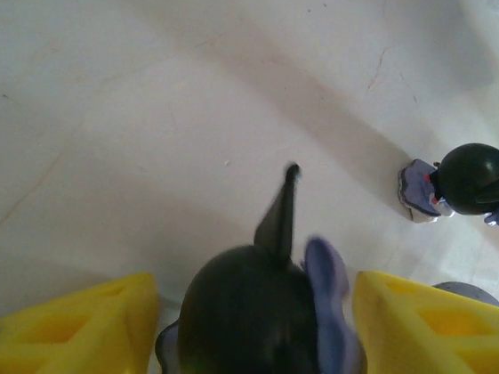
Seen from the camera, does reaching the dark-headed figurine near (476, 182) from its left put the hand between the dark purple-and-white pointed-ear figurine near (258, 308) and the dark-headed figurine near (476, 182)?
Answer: yes
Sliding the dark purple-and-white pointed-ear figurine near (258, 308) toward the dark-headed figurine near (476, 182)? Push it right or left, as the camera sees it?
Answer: right
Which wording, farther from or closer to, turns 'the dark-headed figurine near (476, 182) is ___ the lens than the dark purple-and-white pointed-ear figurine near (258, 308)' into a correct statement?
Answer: farther from
